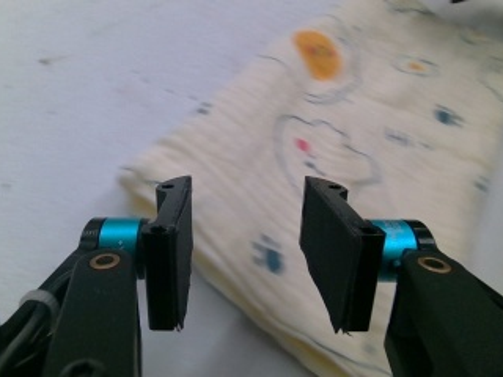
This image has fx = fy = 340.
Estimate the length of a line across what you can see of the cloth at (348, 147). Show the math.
Actual size: about 14.7 cm
Edges: (252, 61), (468, 254)
Apparent size = sqrt((468 - 252)^2 + (254 - 61)^2) = 290 px
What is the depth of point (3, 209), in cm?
13.9
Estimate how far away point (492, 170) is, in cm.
19.3
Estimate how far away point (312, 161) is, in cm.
17.6
